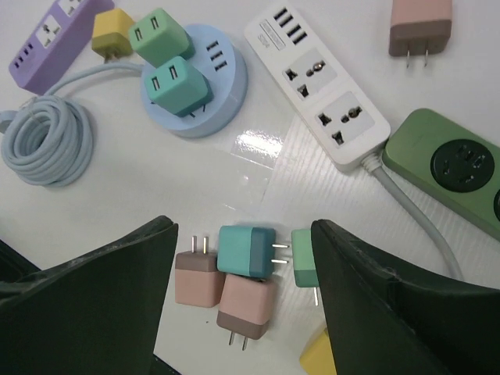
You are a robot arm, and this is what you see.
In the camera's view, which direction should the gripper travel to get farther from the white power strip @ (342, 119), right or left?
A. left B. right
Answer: A
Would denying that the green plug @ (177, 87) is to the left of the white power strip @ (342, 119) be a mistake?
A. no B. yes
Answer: B
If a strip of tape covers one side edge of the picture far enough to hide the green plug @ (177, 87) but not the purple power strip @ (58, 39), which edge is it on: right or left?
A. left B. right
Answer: B
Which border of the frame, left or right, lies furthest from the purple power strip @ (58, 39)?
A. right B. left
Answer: A
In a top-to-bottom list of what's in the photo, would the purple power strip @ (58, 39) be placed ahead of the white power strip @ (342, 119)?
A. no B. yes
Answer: B
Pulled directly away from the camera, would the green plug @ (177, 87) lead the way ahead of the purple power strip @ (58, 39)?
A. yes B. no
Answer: B
